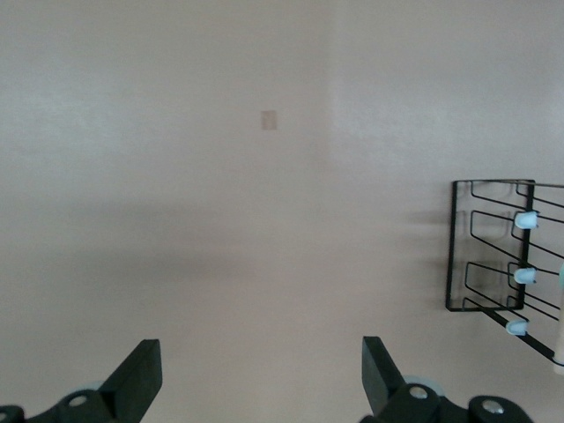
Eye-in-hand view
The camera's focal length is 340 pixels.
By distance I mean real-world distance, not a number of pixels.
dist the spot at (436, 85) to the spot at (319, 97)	18.6 cm.
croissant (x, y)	Not in this picture.
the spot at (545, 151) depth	55.3 cm.
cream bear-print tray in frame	False.
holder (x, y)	(494, 262)
